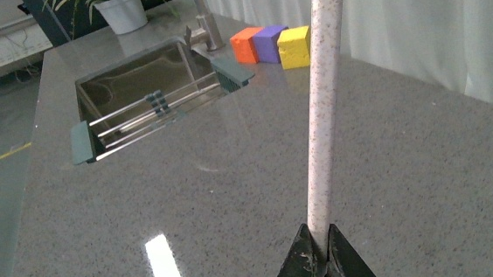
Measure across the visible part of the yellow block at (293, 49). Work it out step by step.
Real size ≈ 7.7 cm
Endpoints: (293, 28), (293, 67)
Size in the image = 67 − 28 = 39 px
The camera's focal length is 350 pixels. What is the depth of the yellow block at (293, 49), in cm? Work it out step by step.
Depth = focal length × real size / size in the image = 350 × 7.7 / 39 = 69.1 cm
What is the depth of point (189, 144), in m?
0.58
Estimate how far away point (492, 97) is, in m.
0.47
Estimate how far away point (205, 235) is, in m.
0.41
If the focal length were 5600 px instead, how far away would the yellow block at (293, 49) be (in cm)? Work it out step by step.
Depth = focal length × real size / size in the image = 5600 × 7.7 / 39 = 1105.6 cm
